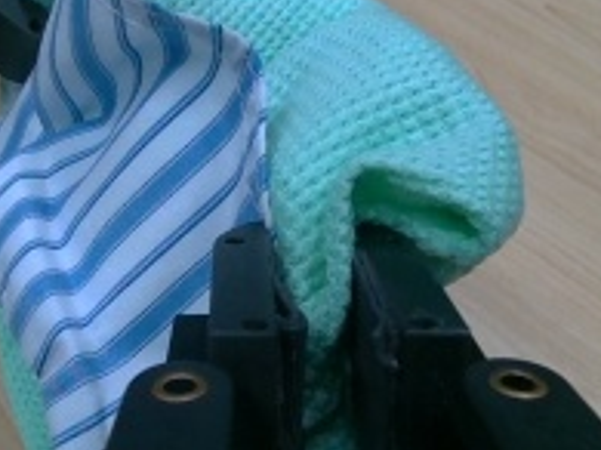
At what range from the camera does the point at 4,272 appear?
4.59 inches

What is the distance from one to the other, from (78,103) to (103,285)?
3.9 centimetres

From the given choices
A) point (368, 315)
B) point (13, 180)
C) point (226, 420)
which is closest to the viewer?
point (226, 420)

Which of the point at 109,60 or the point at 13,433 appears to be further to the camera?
the point at 13,433

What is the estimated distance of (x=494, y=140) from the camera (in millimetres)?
98

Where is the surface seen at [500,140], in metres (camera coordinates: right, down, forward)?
(0.028, -0.012, 0.098)

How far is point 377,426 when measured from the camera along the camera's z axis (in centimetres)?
7.9

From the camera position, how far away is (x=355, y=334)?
8.9 cm

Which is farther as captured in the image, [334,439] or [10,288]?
[10,288]

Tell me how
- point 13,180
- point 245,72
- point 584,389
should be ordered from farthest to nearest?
point 584,389
point 13,180
point 245,72

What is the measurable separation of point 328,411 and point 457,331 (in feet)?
0.090

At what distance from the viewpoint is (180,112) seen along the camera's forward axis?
0.115 metres

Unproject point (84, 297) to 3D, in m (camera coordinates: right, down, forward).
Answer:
(-0.037, 0.012, 0.112)

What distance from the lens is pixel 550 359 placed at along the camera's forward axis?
21.0 centimetres

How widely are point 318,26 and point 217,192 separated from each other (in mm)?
38

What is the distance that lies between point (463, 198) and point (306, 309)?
26 millimetres

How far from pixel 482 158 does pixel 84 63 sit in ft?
0.238

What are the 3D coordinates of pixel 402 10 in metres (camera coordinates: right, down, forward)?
(0.046, -0.099, 0.315)

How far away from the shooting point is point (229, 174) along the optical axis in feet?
0.355

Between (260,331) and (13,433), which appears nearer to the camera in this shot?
(260,331)

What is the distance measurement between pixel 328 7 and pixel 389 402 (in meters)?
0.079

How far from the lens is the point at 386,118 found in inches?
3.75

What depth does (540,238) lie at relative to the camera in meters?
0.238
